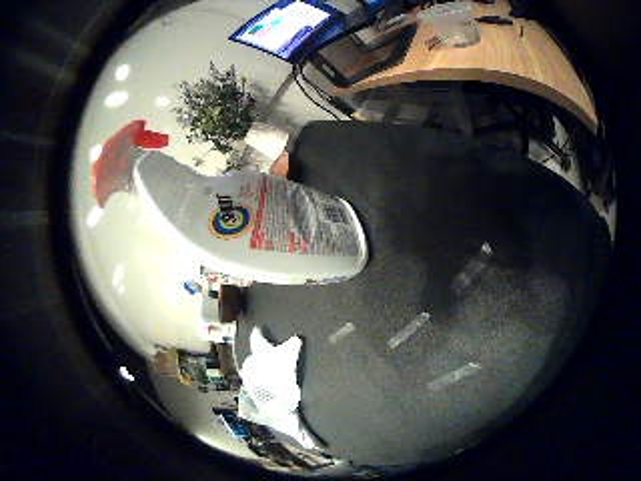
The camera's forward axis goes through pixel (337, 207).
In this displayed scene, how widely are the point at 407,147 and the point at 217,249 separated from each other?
7.86 inches

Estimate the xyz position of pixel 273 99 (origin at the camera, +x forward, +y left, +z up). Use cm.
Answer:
(47.9, 26.0, 40.6)

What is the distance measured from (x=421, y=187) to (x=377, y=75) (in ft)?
1.114

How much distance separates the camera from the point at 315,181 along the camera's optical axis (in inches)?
11.87

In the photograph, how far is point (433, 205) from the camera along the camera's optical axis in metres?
0.122

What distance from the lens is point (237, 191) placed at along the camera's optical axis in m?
0.097

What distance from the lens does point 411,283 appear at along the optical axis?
114 millimetres

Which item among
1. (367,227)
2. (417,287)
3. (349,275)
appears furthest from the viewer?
(367,227)

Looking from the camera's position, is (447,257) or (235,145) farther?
(235,145)

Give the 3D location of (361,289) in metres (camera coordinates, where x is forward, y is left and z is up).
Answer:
(0.148, -0.023, -0.093)

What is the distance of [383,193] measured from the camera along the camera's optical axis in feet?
0.554

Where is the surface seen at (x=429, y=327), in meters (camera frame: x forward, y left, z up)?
(0.086, -0.072, -0.101)

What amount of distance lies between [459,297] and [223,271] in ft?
0.548

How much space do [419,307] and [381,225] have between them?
8.8 cm

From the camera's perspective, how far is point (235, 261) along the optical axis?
75 millimetres

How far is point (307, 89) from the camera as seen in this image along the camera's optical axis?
0.515 meters

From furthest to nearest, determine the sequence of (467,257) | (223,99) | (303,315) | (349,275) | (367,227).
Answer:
(223,99) > (303,315) > (367,227) > (349,275) > (467,257)

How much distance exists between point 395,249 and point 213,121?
50.2 centimetres

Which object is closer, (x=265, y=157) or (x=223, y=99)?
(x=223, y=99)

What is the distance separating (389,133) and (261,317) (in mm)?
501

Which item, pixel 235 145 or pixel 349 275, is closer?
pixel 349 275

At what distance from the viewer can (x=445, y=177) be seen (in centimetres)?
12.0

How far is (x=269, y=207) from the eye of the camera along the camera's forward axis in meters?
0.109
